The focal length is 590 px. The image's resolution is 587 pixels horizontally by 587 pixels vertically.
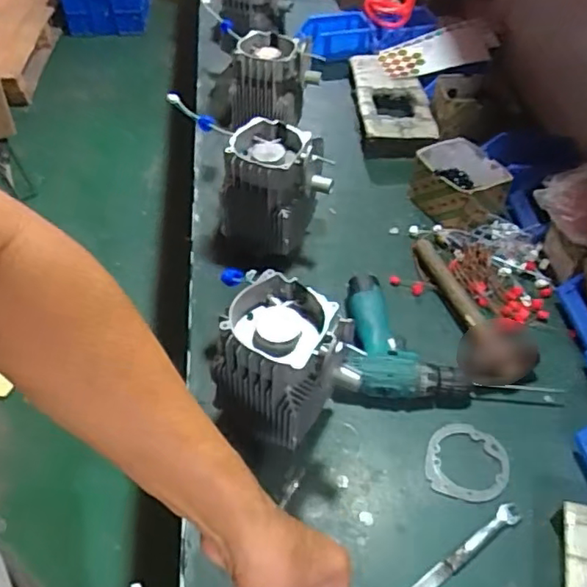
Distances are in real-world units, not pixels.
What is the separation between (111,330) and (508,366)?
689 mm

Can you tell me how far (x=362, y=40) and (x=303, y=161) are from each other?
29.40 inches

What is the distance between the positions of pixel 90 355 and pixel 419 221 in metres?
0.811

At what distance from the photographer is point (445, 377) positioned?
79.5cm

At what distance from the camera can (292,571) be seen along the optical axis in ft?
1.278

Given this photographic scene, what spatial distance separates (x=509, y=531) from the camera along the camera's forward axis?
0.696m

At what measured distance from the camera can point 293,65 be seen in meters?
1.059

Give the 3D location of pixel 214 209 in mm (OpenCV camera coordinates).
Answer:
(-149, -157, 1095)

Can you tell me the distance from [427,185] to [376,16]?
27.24 inches

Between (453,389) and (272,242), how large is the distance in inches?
14.15

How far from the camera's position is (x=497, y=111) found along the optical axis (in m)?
1.186

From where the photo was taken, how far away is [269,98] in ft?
3.616

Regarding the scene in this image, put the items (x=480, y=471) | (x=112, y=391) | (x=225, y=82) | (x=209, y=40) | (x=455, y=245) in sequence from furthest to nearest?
(x=209, y=40)
(x=225, y=82)
(x=455, y=245)
(x=480, y=471)
(x=112, y=391)

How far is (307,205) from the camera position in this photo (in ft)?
3.013

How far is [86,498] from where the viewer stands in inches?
57.49

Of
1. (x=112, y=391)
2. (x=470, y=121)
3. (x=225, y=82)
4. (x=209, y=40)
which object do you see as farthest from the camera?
(x=209, y=40)

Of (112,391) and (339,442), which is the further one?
(339,442)

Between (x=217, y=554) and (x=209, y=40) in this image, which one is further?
(x=209, y=40)

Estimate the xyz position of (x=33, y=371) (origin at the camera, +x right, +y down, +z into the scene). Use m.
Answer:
(-0.152, 0.045, 0.339)

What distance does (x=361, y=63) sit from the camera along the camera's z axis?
138.3 cm

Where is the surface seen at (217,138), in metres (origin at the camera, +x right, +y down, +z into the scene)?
(-0.156, -0.319, 1.199)

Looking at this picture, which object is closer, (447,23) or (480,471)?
(480,471)

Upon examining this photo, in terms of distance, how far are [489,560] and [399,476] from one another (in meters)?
0.133
